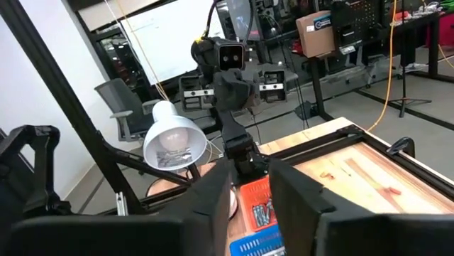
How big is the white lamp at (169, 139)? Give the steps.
True span: about 13.0 cm
Edges: (148, 164), (188, 119)
Apparent span = sqrt((188 - 148)^2 + (164 - 119)^2) = 60 px
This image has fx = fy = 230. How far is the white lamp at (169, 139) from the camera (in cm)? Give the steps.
Distance = focal length * true span / apparent span = 230 * 13.0 / 60 = 49.8 cm
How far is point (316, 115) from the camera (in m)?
2.742
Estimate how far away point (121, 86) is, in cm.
280.9
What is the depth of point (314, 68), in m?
2.532
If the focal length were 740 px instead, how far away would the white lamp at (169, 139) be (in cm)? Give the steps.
Distance = focal length * true span / apparent span = 740 * 13.0 / 60 = 160.3 cm
